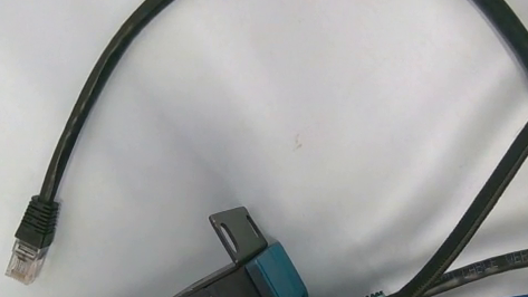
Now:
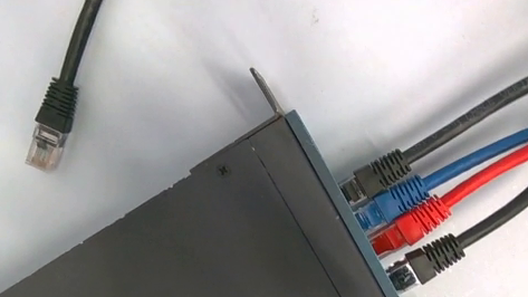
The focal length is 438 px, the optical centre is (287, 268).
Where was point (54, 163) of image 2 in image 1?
[33, 274]
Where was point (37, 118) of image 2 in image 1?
[16, 235]
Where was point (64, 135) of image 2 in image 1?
[42, 249]
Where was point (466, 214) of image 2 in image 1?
out of view
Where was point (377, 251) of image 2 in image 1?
out of view
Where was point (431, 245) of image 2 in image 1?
out of view
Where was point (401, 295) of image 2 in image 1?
out of view
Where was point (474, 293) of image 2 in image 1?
out of view
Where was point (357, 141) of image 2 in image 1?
[342, 271]
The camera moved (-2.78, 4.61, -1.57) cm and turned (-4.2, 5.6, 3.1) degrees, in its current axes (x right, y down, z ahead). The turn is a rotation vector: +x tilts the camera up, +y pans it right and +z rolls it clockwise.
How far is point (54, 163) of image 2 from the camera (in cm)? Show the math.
Match in image 1: (33, 274)
Lens distortion: small
Without the rotation = (33, 274) rotated by (4.2, -5.6, -3.1) degrees = (-28, 257)
Parallax in y = 257 - 163 = 94 px
Pixels from centre = 257 - 268 = -11 px
Depth = (focal length × move down - pixels from centre × move ahead) / parallax = (438 × 4.61 - (-11) × (-1.57)) / 94 = (2019.18 - 17.27) / 94 = 2001.91 / 94 = 21.3 cm
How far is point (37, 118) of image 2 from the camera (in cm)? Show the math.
Match in image 1: (16, 235)
Lens distortion: small
Without the rotation = (16, 235) rotated by (4.2, -5.6, -3.1) degrees = (-52, 216)
Parallax in y = 216 - 118 = 98 px
Pixels from centre = 216 - 268 = -52 px
Depth = (focal length × move down - pixels from centre × move ahead) / parallax = (438 × 4.61 - (-52) × (-1.57)) / 98 = (2019.18 - 81.64) / 98 = 1937.54 / 98 = 19.8 cm
